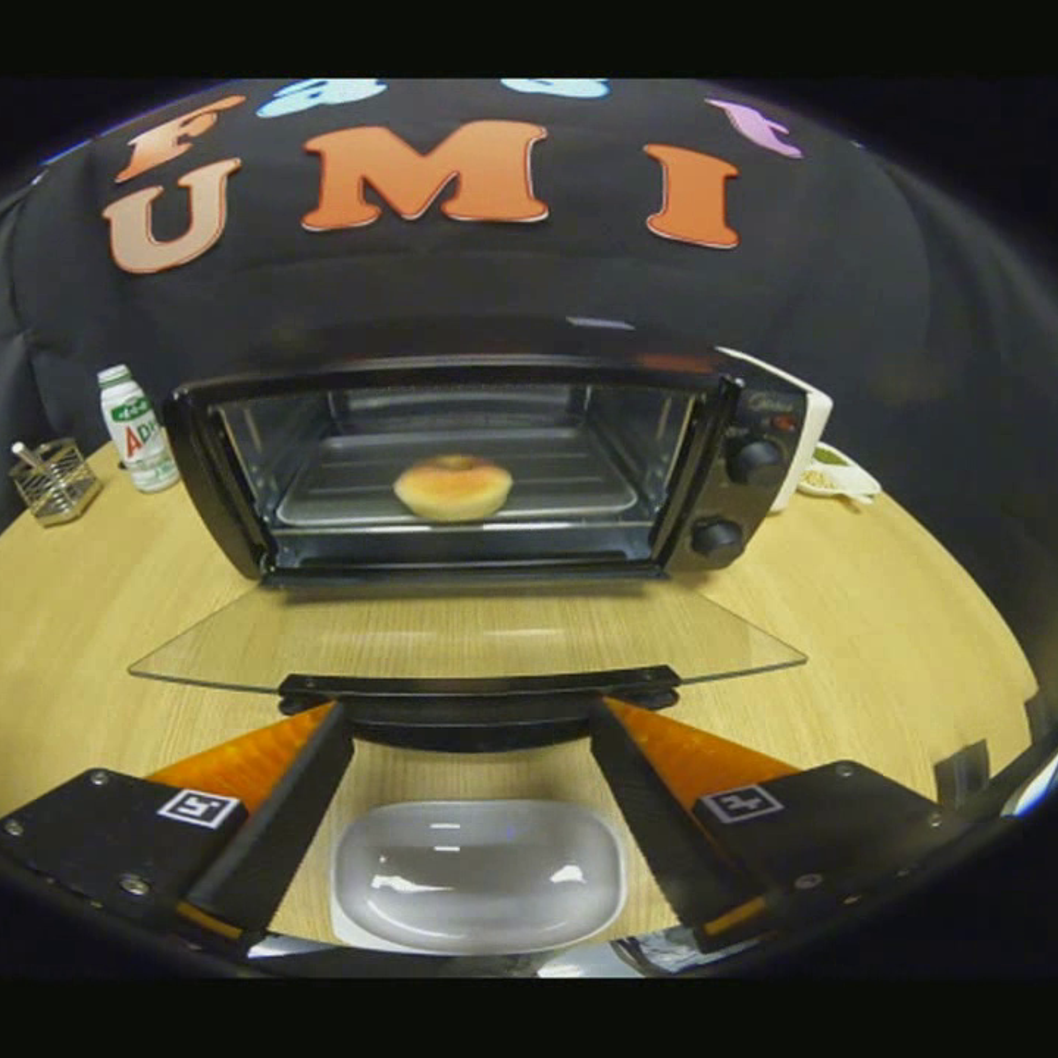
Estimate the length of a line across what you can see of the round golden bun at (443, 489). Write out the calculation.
Real size ≈ 7.2 cm
Edge pixels: (393, 489), (510, 489)
Apparent size = 510 - 393 = 117 px
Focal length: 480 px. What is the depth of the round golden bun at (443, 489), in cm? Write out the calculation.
Depth = focal length × real size / apparent size = 480 × 7.2 / 117 = 29.5 cm
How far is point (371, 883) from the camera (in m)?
0.17
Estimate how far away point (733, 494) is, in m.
0.27
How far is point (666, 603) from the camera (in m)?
0.34
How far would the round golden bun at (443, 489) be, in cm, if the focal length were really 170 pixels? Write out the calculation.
Depth = focal length × real size / apparent size = 170 × 7.2 / 117 = 10.5 cm
